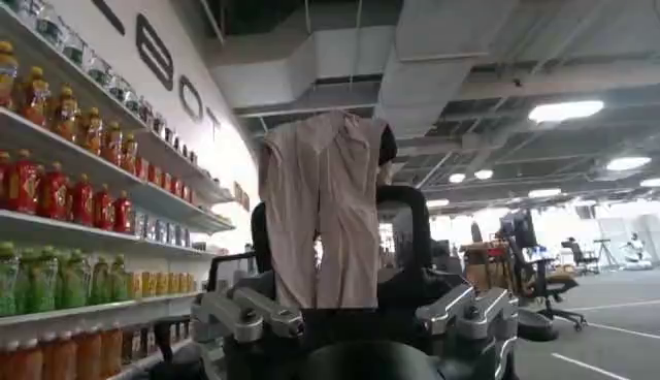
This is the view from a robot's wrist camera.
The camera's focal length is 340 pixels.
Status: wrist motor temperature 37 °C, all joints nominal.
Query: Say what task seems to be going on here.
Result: The robot seems to be handling a piece of clothing draped over a chair.
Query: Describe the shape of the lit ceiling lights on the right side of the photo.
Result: They look like flattened ovals.
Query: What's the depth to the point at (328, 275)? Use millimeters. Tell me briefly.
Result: It's about 760 millimetres away.
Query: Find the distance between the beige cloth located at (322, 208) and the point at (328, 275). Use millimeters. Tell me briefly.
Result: Looks like 153 millimetres.
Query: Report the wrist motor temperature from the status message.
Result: 37 °C
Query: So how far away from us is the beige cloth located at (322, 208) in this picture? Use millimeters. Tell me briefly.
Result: Depth: 797 millimetres.
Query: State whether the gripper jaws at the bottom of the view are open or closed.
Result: They look open.
